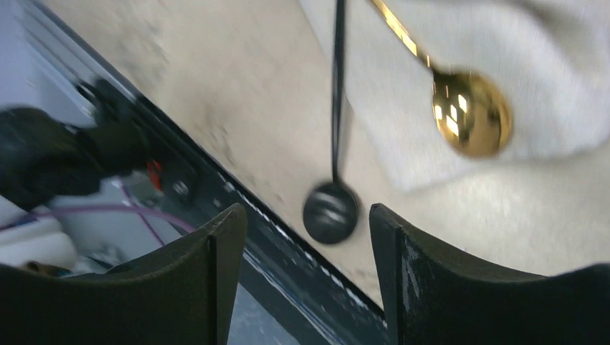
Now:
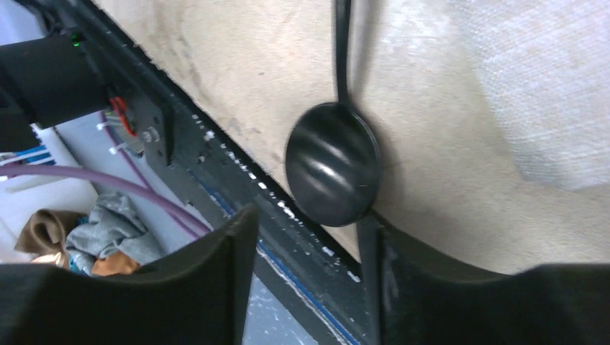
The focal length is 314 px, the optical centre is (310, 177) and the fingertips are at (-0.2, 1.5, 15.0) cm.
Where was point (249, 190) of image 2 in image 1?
[254, 222]
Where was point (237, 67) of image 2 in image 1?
[260, 148]
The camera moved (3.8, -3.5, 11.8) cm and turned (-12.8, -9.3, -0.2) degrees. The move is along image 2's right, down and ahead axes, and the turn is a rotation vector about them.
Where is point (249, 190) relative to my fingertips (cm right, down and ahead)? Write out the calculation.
In image 1: (254, 222)
Lens distortion: small
Without the rotation = (254, 222) rotated by (12.8, 9.3, 0.2) degrees = (306, 151)
Disparity in x = 306 - 249 = 57 px
Pixels from centre = 306 - 310 = -4 px
Depth = (focal length × move right - pixels from centre × move ahead) / disparity = (314 × 3.8 - (-4) × 11.8) / 57 = (1193.2 - (-47.2)) / 57 = 1240.4 / 57 = 21.8 cm
Right of the camera = (x - centre x) × depth / focal length = (249 - 310) × 21.8 / 314 = -4.2 cm
Down from the camera = (y - centre y) × depth / focal length = (190 - 177) × 21.8 / 314 = 0.9 cm
Offset = (right, down, depth) - fingertips = (-4.2, 0.9, 21.8) - (-0.2, 1.5, 15.0) = (-4.0, -0.6, 6.8) cm
Would the fingertips close on that exact spot? no
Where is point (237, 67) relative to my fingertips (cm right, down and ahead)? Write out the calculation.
In image 1: (260, 148)
Lens distortion: small
Without the rotation = (260, 148) rotated by (12.8, 9.3, 0.2) degrees = (311, 75)
Disparity in x = 311 - 237 = 74 px
Pixels from centre = 311 - 310 = 1 px
Depth = (focal length × move right - pixels from centre × move ahead) / disparity = (314 × 3.8 - 1 × 11.8) / 74 = (1193.2 - 11.8) / 74 = 1181.4 / 74 = 16.0 cm
Right of the camera = (x - centre x) × depth / focal length = (237 - 310) × 16.0 / 314 = -3.7 cm
Down from the camera = (y - centre y) × depth / focal length = (67 - 177) × 16.0 / 314 = -5.6 cm
Offset = (right, down, depth) - fingertips = (-3.7, -5.6, 16.0) - (-0.2, 1.5, 15.0) = (-3.5, -7.1, 1.0) cm
Would the fingertips close on that exact spot? no
